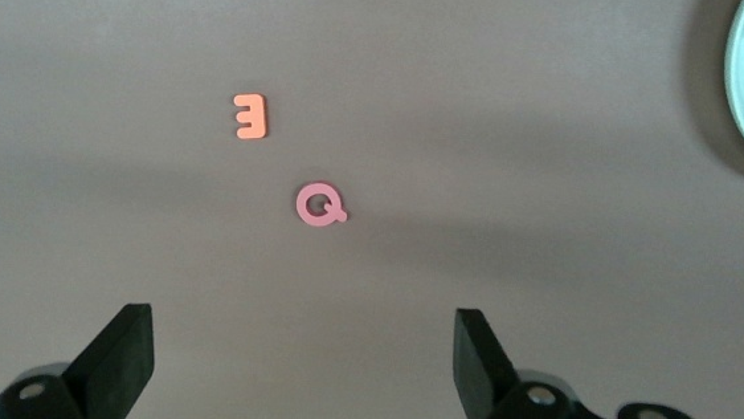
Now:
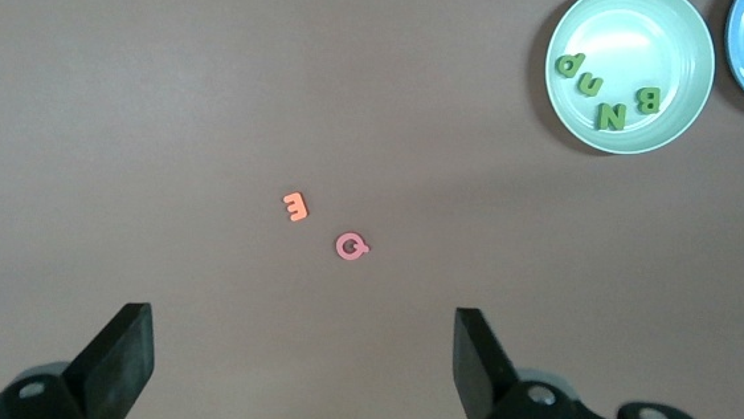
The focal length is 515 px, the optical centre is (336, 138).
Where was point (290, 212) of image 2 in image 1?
[239, 124]
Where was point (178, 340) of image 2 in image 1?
[19, 266]
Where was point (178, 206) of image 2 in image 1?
[63, 61]
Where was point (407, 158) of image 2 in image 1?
[452, 92]
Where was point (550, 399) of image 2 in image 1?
on the gripper
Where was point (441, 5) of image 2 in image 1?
out of view
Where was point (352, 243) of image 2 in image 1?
[323, 201]
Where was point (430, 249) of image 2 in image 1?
[442, 246]
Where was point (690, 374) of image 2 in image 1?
out of view
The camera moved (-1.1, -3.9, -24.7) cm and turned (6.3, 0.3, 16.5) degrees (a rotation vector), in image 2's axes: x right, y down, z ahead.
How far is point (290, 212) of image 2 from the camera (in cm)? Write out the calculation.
Match in image 1: (239, 124)
Lens distortion: small
Without the rotation = (239, 124) rotated by (-6.3, -0.3, -16.5) degrees = (244, 209)
Disparity in x = 244 - 290 = -46 px
Pixels from centre = 244 - 336 = -92 px
Depth = (focal length * move right - pixels from centre * move ahead) / disparity = (515 * (-1.1) - (-92) * (-24.7)) / (-46) = (-566.5 - 2272.4) / (-46) = -2838.9 / (-46) = 61.7 cm
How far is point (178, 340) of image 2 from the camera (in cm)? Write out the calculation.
Match in image 1: (19, 266)
Lens distortion: small
Without the rotation = (19, 266) rotated by (-6.3, -0.3, -16.5) degrees = (61, 419)
Disparity in x = 61 - 178 = -117 px
Pixels from centre = 61 - 336 = -275 px
Depth = (focal length * move right - pixels from centre * move ahead) / disparity = (515 * (-1.1) - (-275) * (-24.7)) / (-117) = (-566.5 - 6792.5) / (-117) = -7359 / (-117) = 62.9 cm
